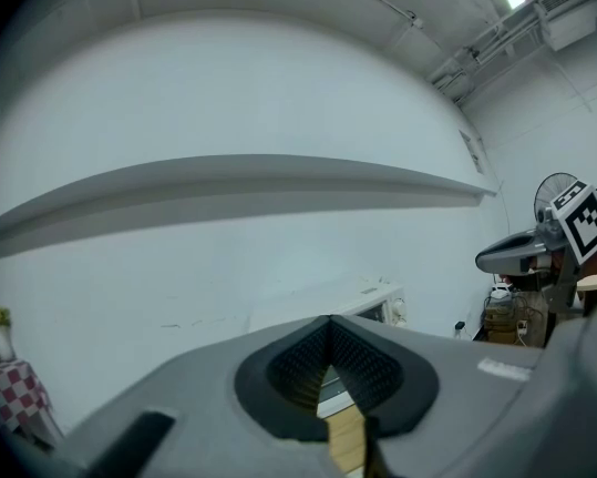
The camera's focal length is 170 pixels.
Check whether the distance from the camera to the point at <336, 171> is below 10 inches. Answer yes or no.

no

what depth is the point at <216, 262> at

It's about 22.8 inches away.

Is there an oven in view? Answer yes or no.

yes

